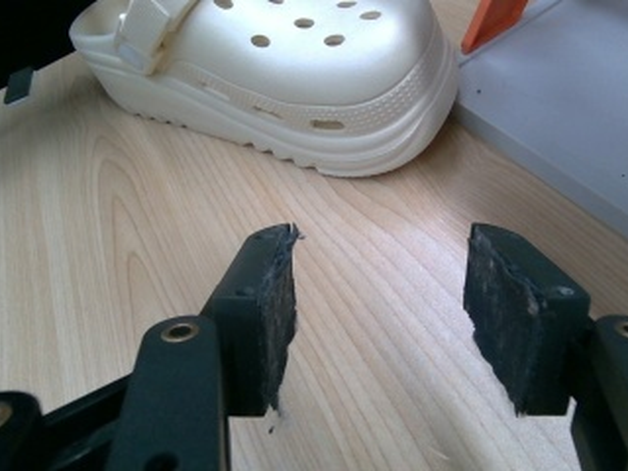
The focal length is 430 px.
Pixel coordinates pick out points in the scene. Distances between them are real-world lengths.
How far is the point at (552, 175) to the point at (311, 40)?
Approx. 12.1 centimeters.
is the point at (277, 189) more distant from the lens than the point at (299, 52)
Yes.
Determine the distance from the point at (248, 271) to the point at (534, 136).
Approx. 16.7 centimeters.
please estimate depth for the point at (534, 136)
Approx. 19.1 centimeters.
